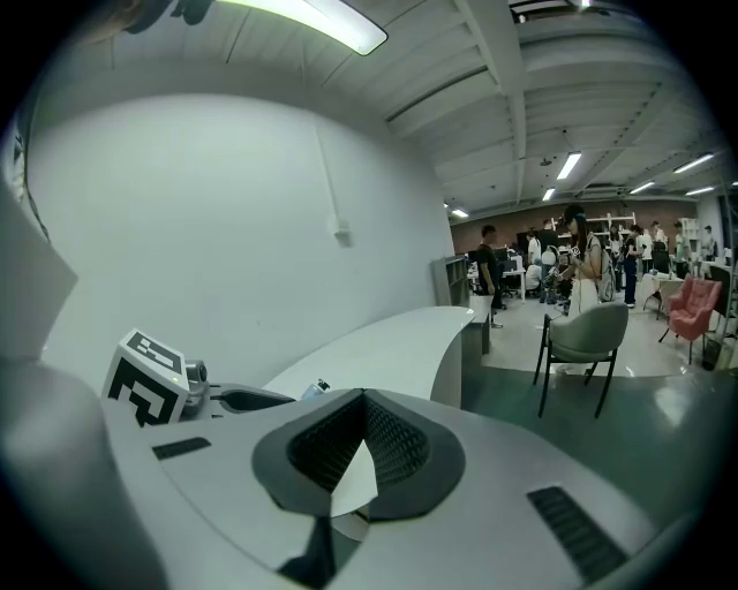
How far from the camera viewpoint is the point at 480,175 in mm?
2611

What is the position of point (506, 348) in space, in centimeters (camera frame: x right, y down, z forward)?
(187.9, 61.1, 192.0)

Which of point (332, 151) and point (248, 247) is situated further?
point (332, 151)

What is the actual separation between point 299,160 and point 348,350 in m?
0.985

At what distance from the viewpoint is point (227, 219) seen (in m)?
0.535

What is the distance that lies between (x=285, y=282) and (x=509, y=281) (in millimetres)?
4791

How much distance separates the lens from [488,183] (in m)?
2.917

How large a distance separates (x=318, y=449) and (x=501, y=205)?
21.053 feet

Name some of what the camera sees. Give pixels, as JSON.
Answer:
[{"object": "chair", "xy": [588, 335]}]

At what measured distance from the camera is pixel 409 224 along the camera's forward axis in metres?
1.430

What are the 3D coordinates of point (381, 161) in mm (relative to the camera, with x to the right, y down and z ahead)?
(121, -1148, 1187)

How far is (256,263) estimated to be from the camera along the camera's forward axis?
626mm

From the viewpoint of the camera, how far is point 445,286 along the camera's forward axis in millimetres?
1622

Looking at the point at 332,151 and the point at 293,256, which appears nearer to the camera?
the point at 293,256

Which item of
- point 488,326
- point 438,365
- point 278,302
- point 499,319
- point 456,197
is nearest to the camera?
point 438,365

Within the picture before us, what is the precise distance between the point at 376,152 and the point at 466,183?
302.0 cm

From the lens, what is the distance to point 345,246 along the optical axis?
939 millimetres

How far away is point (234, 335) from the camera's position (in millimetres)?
564
